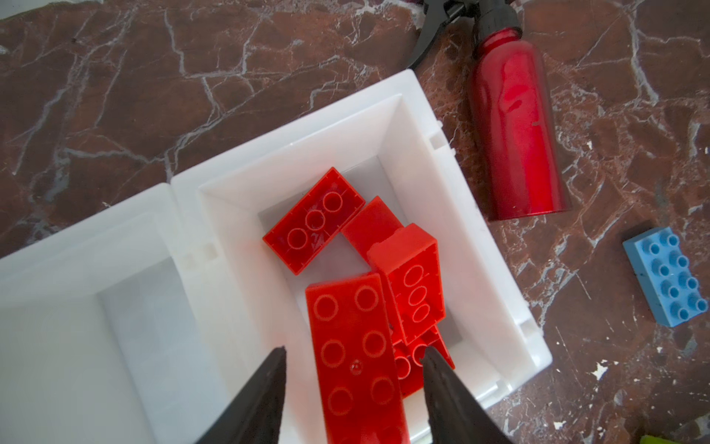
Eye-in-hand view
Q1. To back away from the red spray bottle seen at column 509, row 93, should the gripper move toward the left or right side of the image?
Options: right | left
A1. left

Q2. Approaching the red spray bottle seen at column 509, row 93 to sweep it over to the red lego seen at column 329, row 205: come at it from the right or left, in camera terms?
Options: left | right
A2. right

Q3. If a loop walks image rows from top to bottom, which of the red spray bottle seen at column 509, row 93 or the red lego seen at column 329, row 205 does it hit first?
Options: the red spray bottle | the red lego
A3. the red spray bottle

